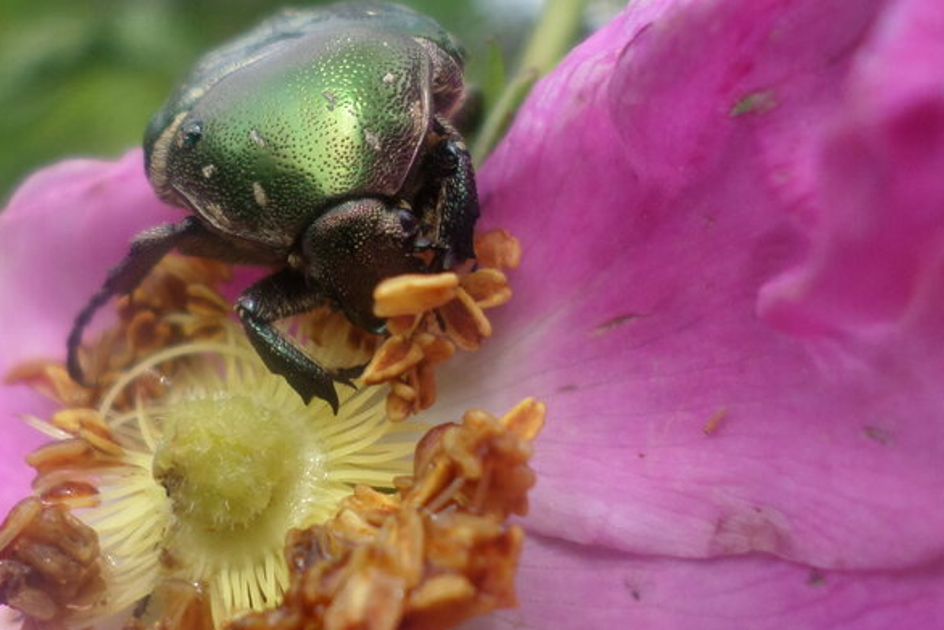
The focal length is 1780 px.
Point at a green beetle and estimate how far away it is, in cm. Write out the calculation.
Position in the image: (313, 171)
Opposite edges: (81, 376), (440, 28)
Span in pixels = √((440 − 81)² + (376 − 28)²) = 500 px
Actual span ≈ 1.8 cm
Distance from the camera = focal length × actual span / span in pixels = 1780 × 1.8 / 500 = 6.4 cm
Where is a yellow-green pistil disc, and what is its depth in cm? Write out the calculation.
Position in the image: (229, 472)
Opposite edges: (99, 535), (380, 403)
Span in pixels = √((380 − 99)² + (535 − 403)²) = 310 px
Actual span ≈ 1.2 cm
Distance from the camera = focal length × actual span / span in pixels = 1780 × 1.2 / 310 = 6.9 cm
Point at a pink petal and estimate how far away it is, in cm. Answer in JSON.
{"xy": [788, 242], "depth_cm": 5.5}
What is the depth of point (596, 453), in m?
0.061
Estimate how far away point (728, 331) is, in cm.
5.7
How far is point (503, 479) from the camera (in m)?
0.059
